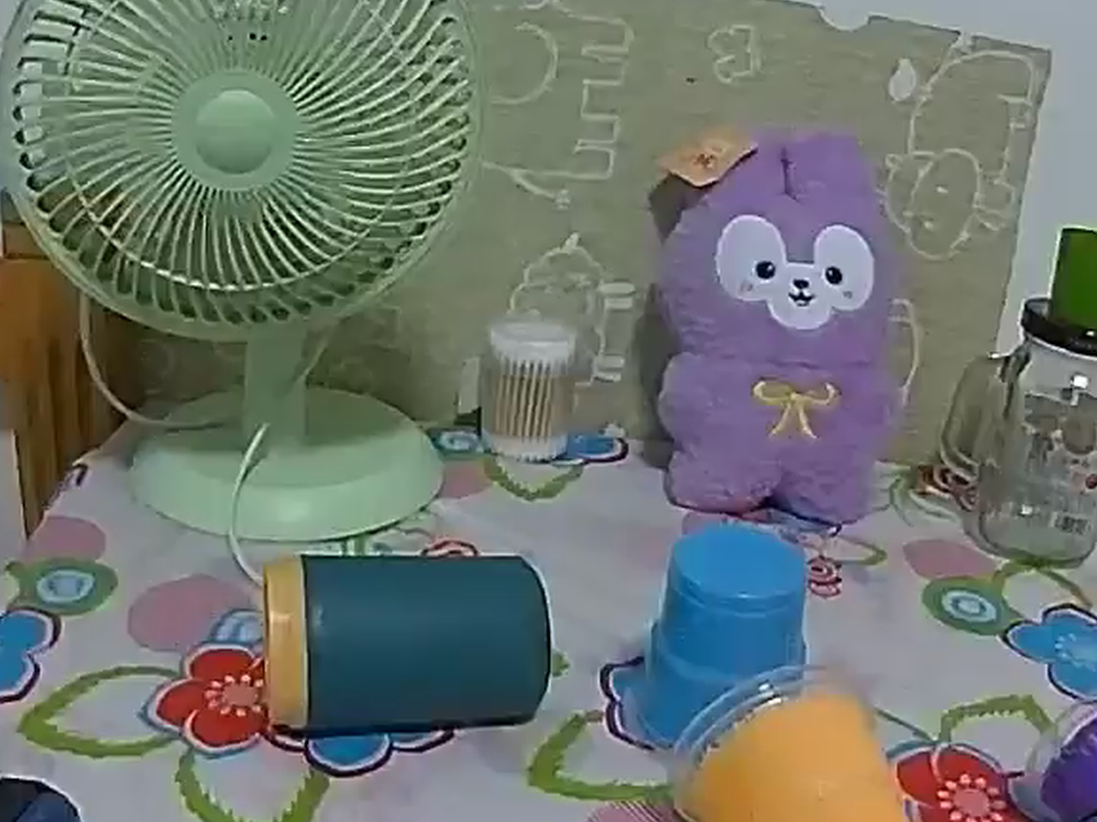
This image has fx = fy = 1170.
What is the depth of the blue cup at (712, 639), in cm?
44.3
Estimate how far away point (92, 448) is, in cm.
69.1
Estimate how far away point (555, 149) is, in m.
0.68
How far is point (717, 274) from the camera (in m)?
0.64
